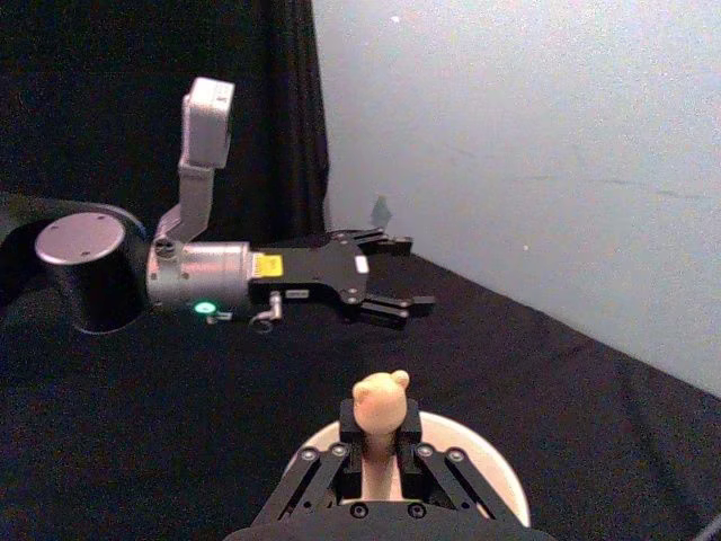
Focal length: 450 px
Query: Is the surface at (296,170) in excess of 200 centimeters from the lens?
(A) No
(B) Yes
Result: A
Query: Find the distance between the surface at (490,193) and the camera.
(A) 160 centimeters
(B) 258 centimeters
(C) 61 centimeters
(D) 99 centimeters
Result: C
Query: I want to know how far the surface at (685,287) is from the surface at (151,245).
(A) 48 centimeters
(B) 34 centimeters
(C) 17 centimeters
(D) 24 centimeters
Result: A
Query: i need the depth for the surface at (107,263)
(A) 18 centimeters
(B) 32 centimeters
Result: B
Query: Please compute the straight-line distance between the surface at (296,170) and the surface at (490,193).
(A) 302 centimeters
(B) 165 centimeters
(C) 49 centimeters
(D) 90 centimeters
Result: C
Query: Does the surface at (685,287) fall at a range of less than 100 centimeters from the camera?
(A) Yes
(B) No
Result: A
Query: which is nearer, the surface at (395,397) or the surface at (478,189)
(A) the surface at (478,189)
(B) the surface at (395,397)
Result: B
